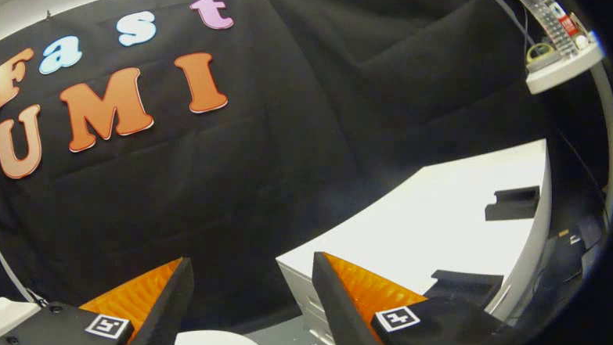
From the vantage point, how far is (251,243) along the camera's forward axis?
1.088m

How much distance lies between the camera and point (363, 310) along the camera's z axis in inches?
3.61

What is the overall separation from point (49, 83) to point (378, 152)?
60.80 inches

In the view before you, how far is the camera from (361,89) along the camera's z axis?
1033 mm

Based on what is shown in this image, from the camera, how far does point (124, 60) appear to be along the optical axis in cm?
74.0

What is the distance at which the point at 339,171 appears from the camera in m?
1.250

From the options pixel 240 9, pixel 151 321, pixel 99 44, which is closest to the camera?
pixel 151 321

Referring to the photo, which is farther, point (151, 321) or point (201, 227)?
point (201, 227)

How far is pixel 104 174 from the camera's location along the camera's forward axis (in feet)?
2.524

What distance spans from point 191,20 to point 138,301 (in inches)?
49.32

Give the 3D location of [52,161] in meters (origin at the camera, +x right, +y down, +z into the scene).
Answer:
(-1.037, -0.021, 0.641)

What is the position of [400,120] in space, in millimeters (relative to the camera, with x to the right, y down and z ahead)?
(398, -234, 974)

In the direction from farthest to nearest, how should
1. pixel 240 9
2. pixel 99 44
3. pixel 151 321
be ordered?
pixel 240 9
pixel 99 44
pixel 151 321

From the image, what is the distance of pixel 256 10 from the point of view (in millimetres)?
1023

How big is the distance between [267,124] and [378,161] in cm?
54.6

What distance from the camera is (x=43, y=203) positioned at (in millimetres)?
635

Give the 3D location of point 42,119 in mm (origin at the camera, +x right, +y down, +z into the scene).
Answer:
(-1085, -233, 585)

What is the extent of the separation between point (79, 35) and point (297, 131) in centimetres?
118.4

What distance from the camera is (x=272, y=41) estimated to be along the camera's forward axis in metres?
1.057

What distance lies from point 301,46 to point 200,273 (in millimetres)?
1328

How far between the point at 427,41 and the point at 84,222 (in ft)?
5.209

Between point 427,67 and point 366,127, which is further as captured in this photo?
point 366,127
